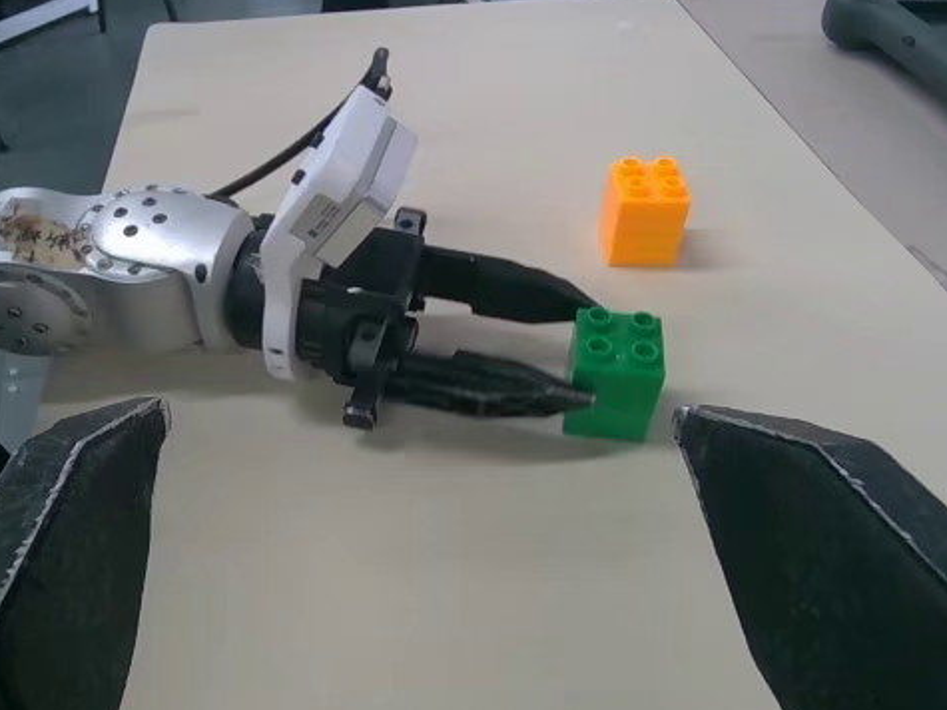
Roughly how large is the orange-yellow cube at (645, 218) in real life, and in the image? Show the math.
Real size ≈ 4.7 cm
Endpoints: (645, 162), (645, 266)
Size in the image = 266 - 162 = 104 px
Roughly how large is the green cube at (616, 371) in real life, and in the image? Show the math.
Real size ≈ 4.5 cm
Endpoints: (611, 436), (621, 313)
Size in the image = √((621 - 611)² + (436 - 313)²) = 123 px
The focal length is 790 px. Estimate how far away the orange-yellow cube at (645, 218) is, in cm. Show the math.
Depth = focal length × real size / size in the image = 790 × 4.7 / 104 = 35.7 cm
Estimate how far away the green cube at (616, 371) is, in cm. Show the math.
Depth = focal length × real size / size in the image = 790 × 4.5 / 123 = 28.9 cm
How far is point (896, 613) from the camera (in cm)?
6.5
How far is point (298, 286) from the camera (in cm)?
27.5
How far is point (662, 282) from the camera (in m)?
0.354
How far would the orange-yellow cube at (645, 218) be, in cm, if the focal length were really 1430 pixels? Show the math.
Depth = focal length × real size / size in the image = 1430 × 4.7 / 104 = 64.6 cm
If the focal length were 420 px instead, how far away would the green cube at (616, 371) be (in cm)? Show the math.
Depth = focal length × real size / size in the image = 420 × 4.5 / 123 = 15.4 cm
